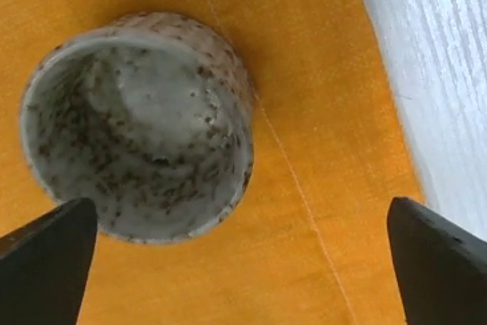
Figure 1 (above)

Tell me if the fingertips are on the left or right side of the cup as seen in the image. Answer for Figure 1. right
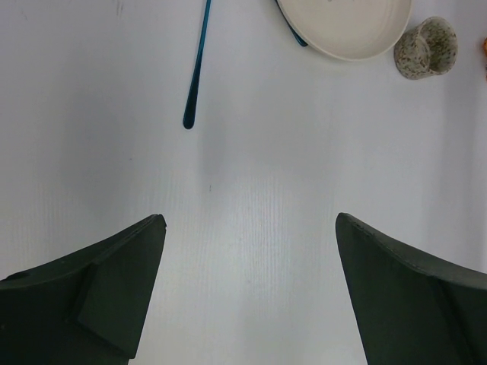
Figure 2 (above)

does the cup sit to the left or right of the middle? right
